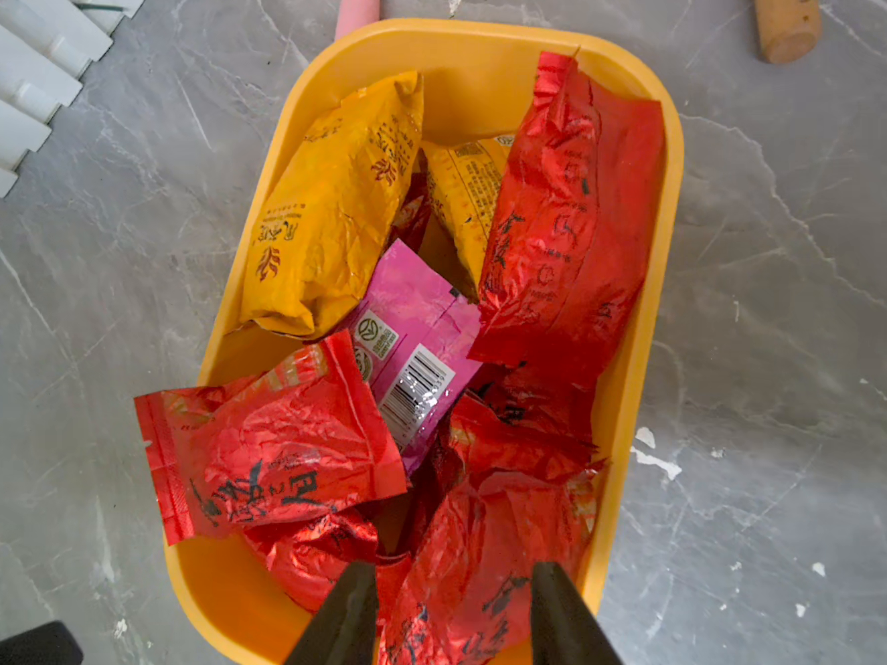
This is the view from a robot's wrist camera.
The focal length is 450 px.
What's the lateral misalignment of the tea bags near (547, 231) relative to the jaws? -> Right: 0.030 metres
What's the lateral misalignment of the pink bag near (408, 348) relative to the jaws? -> Left: 0.014 metres
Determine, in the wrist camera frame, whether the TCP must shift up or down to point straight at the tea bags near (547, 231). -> Up
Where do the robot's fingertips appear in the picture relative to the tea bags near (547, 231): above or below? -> Below
